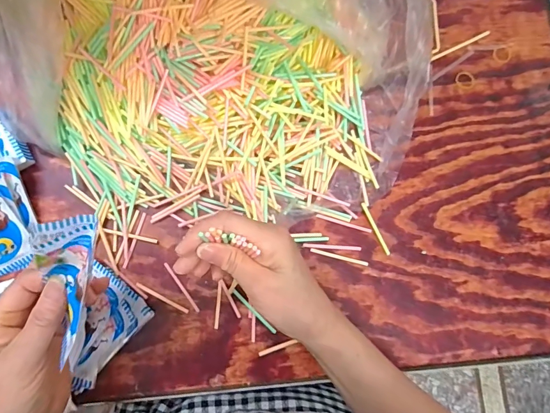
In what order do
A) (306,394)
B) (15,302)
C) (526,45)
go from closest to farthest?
(15,302) < (306,394) < (526,45)

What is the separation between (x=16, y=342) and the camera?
0.25 meters

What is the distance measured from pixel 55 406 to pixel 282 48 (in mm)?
383

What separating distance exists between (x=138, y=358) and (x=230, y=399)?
0.10 m

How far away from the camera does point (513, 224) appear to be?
0.45 metres

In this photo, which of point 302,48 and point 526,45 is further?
point 526,45

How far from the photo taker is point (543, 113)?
464mm

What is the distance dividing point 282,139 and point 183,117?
109 mm

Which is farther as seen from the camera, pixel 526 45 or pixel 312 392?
pixel 526 45

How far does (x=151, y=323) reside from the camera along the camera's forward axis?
0.40 m

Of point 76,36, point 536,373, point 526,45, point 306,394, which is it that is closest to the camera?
point 76,36

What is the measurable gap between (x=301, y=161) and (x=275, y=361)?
0.698 feet

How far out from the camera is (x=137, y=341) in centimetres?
39.4

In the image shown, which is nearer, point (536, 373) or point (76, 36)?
point (76, 36)

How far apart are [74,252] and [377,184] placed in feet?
1.02

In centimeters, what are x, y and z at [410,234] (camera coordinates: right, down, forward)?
(14.6, 2.9, 43.8)

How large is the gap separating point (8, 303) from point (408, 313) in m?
0.37

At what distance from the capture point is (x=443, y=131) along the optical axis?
0.45m

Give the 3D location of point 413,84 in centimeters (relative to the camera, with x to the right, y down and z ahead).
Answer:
(13.5, -12.2, 38.3)

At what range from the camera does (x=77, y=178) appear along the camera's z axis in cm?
39.5

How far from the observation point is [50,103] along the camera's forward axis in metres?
0.36

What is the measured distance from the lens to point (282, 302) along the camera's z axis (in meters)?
0.28

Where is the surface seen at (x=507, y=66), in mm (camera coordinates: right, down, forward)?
(271, -166, 466)
